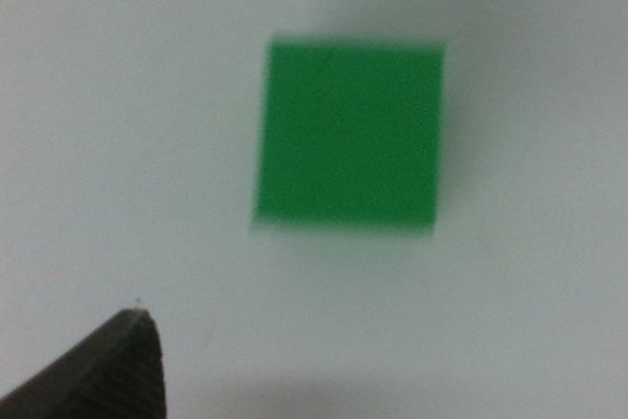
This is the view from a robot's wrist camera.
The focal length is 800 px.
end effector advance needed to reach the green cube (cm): 10.2
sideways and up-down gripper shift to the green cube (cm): 0.9 left, 1.0 up
